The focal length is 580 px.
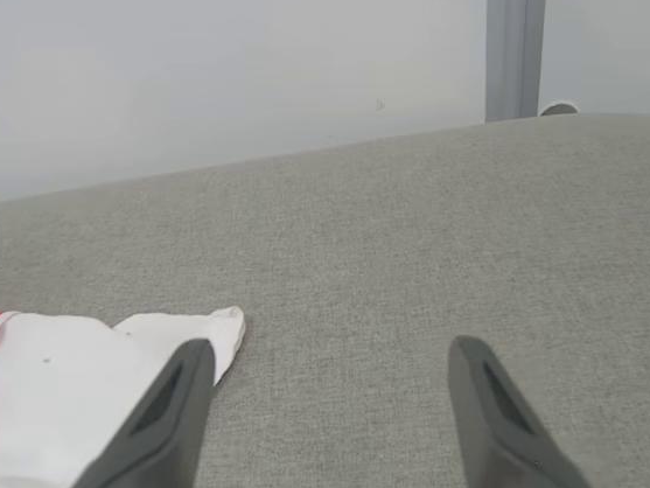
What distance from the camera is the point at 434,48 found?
51.3 cm

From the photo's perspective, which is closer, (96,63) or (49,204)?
(49,204)

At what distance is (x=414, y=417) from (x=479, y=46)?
0.40 m

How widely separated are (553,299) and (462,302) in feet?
0.12

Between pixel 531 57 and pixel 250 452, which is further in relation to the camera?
pixel 531 57

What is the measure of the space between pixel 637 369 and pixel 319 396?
12.2cm

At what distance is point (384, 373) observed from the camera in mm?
231

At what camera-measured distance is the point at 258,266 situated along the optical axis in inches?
11.30

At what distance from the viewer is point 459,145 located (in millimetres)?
347

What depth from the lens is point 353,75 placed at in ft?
1.72

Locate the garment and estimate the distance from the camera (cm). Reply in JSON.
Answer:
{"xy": [62, 398], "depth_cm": 22.2}

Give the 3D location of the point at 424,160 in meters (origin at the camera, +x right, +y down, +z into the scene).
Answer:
(0.058, -0.048, 0.338)

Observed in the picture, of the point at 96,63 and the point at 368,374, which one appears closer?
the point at 368,374

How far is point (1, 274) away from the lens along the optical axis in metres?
0.31

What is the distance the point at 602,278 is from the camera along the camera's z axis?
0.25 m

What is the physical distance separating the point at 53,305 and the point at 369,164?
0.623ft

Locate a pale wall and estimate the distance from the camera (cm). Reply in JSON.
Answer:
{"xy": [39, 14], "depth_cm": 48.1}

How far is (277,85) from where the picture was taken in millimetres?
527

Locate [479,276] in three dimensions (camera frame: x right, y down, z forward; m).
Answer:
(0.070, 0.015, 0.263)
